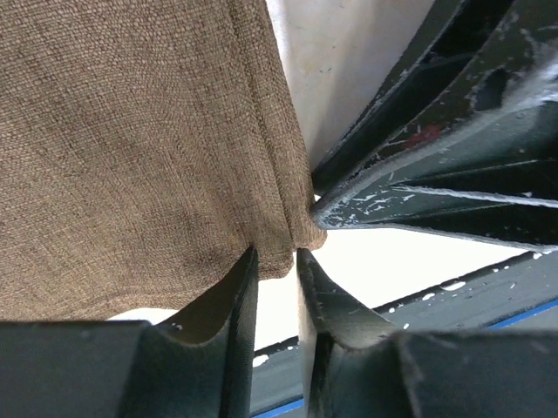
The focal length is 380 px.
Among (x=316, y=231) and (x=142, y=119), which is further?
(x=316, y=231)

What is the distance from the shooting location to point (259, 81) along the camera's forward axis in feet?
0.386

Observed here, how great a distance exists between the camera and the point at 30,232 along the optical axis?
12.9 centimetres

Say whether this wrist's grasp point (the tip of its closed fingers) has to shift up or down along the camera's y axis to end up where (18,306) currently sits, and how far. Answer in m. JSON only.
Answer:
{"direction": "down", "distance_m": 0.019}

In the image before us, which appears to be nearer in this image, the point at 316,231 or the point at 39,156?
the point at 39,156

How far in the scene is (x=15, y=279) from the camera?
137 mm

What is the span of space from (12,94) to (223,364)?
9.5cm

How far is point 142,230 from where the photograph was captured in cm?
14.0

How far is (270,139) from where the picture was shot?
130 millimetres

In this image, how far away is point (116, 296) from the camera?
156mm

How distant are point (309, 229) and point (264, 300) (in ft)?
0.179

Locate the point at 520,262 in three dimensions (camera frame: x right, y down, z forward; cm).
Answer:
(15.1, 3.3, 23.4)

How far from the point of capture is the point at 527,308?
272 mm

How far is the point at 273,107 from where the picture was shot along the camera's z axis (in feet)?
0.406

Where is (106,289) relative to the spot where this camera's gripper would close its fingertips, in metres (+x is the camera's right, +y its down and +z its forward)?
(-0.070, 0.014, 0.003)

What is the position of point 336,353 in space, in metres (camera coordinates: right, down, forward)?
(0.010, 0.026, 0.067)

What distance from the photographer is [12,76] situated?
0.335 feet

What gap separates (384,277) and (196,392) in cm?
16.6

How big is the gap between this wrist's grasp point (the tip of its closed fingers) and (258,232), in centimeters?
1.2

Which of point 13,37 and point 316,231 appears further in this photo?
point 316,231

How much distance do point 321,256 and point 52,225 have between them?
113 millimetres

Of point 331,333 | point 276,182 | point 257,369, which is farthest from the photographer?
point 257,369

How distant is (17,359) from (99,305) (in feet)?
0.456

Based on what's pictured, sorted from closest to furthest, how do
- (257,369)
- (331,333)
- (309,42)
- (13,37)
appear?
(331,333) → (13,37) → (309,42) → (257,369)

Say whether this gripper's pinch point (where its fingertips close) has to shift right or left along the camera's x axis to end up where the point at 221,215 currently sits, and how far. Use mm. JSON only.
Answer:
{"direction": "left", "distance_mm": 22}

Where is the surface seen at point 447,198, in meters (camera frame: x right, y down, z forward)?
(0.055, -0.003, 0.123)

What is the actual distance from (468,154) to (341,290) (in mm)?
52
